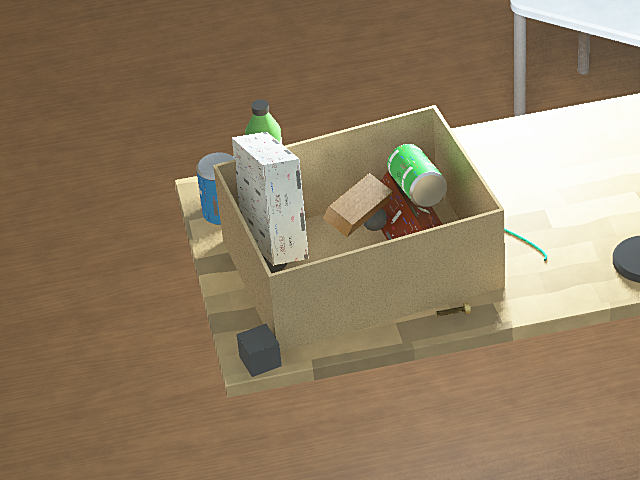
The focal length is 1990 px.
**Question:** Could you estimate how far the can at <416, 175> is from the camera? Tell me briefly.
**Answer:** 328cm.

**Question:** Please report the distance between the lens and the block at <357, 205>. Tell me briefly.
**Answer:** Estimated at 329cm.

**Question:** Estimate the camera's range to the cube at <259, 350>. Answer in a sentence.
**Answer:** The depth is 316cm.

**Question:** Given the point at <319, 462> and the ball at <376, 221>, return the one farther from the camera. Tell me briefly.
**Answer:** The point at <319, 462>, by depth.

